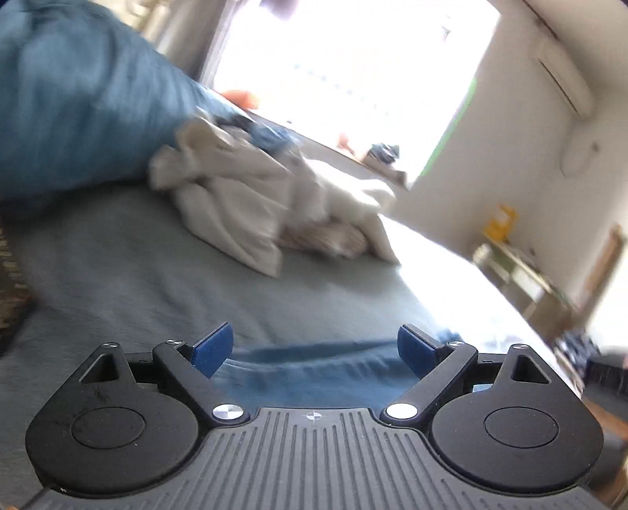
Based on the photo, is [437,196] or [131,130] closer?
[131,130]

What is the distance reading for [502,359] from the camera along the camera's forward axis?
0.084 m

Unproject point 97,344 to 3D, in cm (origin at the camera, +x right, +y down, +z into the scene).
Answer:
(-18.5, 7.3, 19.4)

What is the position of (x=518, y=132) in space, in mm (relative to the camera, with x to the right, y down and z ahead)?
(1551, -968, 1701)

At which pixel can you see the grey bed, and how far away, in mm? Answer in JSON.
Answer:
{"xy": [117, 274], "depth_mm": 271}

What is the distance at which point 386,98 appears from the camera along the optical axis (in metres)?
2.106

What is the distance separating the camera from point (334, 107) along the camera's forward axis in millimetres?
2103

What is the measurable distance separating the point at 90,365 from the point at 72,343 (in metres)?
0.176

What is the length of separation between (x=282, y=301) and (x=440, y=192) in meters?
1.830

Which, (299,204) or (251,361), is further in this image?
(299,204)

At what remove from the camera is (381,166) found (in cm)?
190.3

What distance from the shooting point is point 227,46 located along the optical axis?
129.7cm

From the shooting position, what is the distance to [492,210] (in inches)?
77.61

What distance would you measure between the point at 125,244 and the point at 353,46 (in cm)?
232.5

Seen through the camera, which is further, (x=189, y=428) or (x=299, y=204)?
(x=299, y=204)

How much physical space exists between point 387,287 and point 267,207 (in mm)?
296

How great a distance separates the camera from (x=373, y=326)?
0.435m

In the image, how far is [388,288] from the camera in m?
0.588
